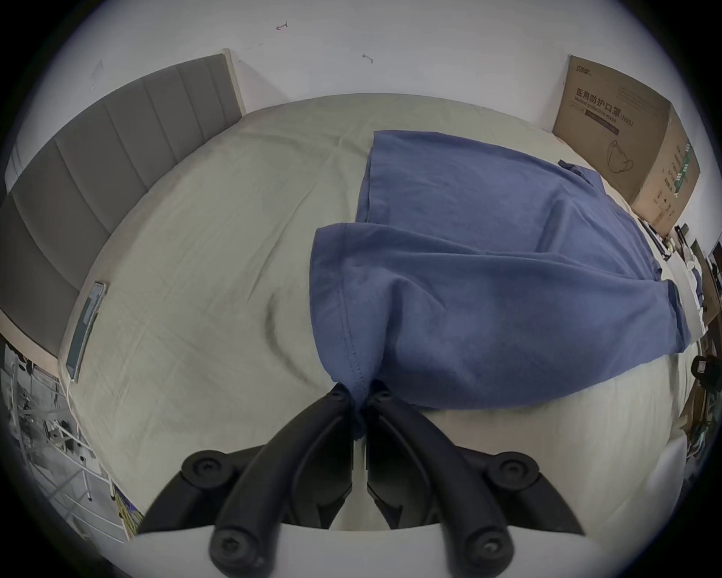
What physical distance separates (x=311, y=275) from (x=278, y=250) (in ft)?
0.16

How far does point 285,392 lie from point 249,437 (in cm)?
3.7

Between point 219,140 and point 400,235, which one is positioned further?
point 219,140

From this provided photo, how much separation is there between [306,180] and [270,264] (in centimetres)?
12.4

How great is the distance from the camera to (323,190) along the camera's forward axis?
20.8 cm

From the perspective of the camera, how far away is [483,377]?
94mm

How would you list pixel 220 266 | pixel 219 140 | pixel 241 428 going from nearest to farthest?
pixel 241 428 → pixel 220 266 → pixel 219 140

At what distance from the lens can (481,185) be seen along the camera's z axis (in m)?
0.20

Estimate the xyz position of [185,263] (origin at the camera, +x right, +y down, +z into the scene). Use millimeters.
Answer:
(-178, -26, 169)

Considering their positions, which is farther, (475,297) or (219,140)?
(219,140)

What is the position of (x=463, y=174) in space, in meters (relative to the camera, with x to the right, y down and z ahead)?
(0.119, -0.134, 0.210)

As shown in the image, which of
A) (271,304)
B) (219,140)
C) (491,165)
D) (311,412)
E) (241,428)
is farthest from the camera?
(219,140)

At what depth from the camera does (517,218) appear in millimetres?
171

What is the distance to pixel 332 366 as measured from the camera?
0.351ft

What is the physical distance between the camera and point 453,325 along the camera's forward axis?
11.2 centimetres

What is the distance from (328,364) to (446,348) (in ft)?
0.20

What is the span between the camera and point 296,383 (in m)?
0.11

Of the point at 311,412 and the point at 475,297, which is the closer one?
the point at 311,412

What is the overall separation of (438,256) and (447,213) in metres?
0.07

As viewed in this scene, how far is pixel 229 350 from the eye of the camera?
12.3cm

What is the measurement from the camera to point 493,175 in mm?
212

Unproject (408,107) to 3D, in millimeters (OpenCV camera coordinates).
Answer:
(131, -504, 445)

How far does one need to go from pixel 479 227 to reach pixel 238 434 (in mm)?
237
